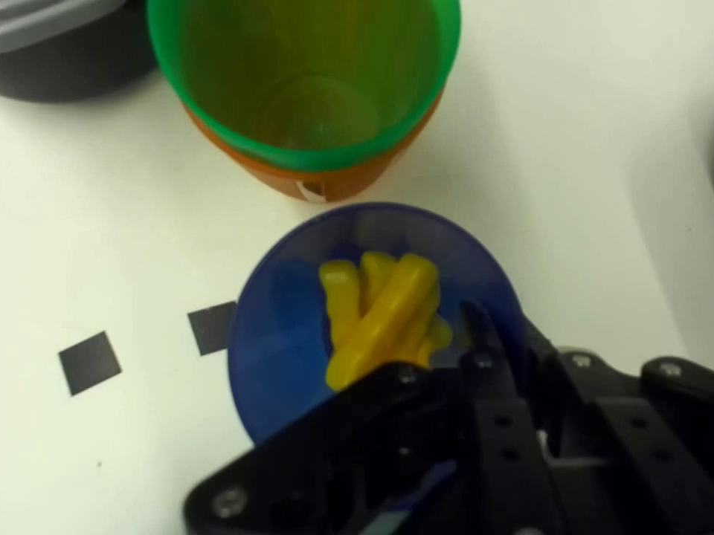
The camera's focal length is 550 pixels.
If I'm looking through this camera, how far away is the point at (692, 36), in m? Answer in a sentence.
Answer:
Seen from the camera, the point at (692, 36) lies at a depth of 0.24 metres.
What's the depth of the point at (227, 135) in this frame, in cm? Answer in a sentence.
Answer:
The depth of the point at (227, 135) is 13 centimetres.
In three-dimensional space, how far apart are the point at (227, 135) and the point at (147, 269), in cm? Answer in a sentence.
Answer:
The point at (147, 269) lies at a distance from the point at (227, 135) of about 11 centimetres.
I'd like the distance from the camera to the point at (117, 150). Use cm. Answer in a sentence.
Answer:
The point at (117, 150) lies at roughly 23 centimetres from the camera.
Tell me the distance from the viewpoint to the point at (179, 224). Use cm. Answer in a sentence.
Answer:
In camera coordinates, the point at (179, 224) has a depth of 22 centimetres.
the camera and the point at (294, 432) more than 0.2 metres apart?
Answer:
no
